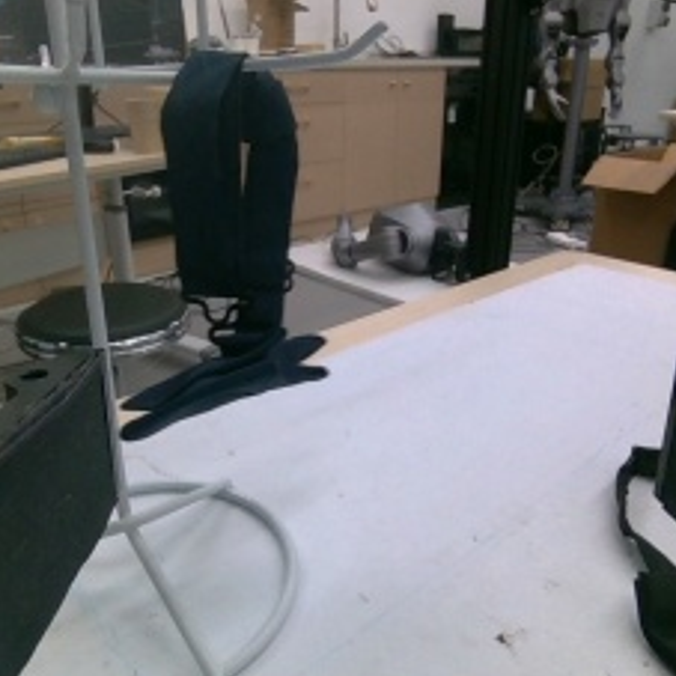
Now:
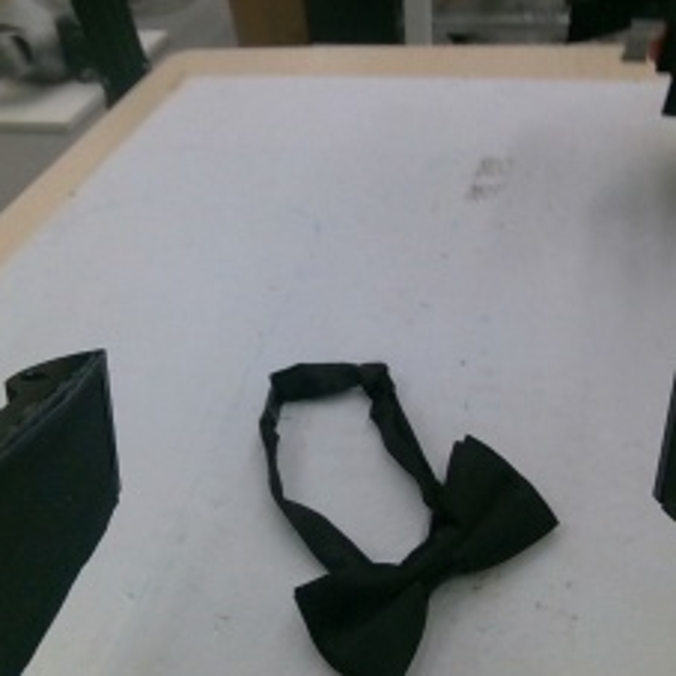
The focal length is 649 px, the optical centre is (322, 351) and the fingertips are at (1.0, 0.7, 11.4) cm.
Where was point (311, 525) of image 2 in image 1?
[651, 555]
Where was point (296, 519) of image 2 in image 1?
[641, 546]
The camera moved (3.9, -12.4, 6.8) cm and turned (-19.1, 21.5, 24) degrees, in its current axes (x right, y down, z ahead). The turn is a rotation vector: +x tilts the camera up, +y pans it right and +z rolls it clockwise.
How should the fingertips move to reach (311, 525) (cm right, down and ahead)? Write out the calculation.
In image 1: (651, 555)
Lens distortion: small
Corrected for the turn = (651, 555) rotated by (19.1, -21.5, -24) degrees = (388, 242)
Disparity in y = 242 − 525 = -283 px
Pixels from centre = 242 − 351 = -109 px
Depth = (focal length × move down − pixels from centre × move ahead) / disparity = (649 × (-12.4) − (-109) × 6.8) / (-283) = (-8047.6 − (-741.2)) / (-283) = -7306.4 / (-283) = 25.8 cm
Right of the camera = (x − centre x) × depth / focal length = (311 − 322) × 25.8 / 649 = -0.4 cm
Down from the camera = (y − centre y) × depth / focal length = (525 − 351) × 25.8 / 649 = 6.9 cm
From the fingertips = (right, down, depth) − fingertips = (-0.4, 6.9, 25.8) − (1.0, 0.7, 11.4) = (-1.4, 6.2, 14.4) cm
Is that point where the fingertips would close? no
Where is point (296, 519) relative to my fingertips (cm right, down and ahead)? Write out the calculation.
In image 1: (641, 546)
Lens distortion: small
Corrected for the turn = (641, 546) rotated by (19.1, -21.5, -24) degrees = (379, 238)
Disparity in y = 238 − 519 = -281 px
Pixels from centre = 238 − 351 = -113 px
Depth = (focal length × move down − pixels from centre × move ahead) / disparity = (649 × (-12.4) − (-113) × 6.8) / (-281) = (-8047.6 − (-768.4)) / (-281) = -7279.2 / (-281) = 25.9 cm
Right of the camera = (x − centre x) × depth / focal length = (296 − 322) × 25.9 / 649 = -1.0 cm
Down from the camera = (y − centre y) × depth / focal length = (519 − 351) × 25.9 / 649 = 6.7 cm
From the fingertips = (right, down, depth) − fingertips = (-1.0, 6.7, 25.9) − (1.0, 0.7, 11.4) = (-2.0, 6.0, 14.5) cm
Is that point where the fingertips would close? no
